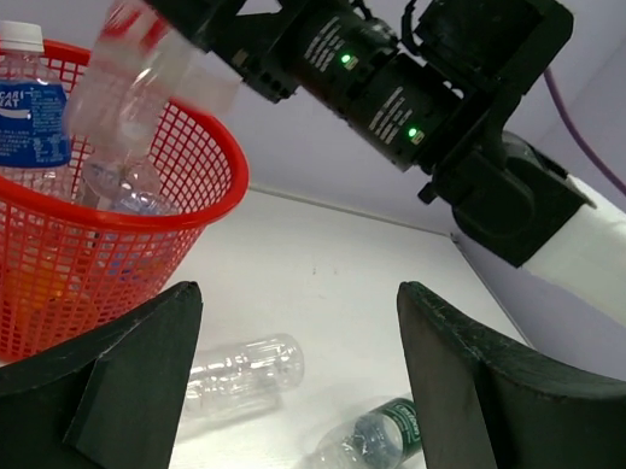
- Advance the TCP 7.1 inches along its approach direction: would it remain short of the blue-labelled bottle @ (22, 111)?
Options: Yes | No
- Yes
- If I wanted my jaws lined up with the blue-labelled bottle @ (22, 111), how far would I slide sideways?
Options: 8.9 inches to the left | 8.9 inches to the right
- 8.9 inches to the left
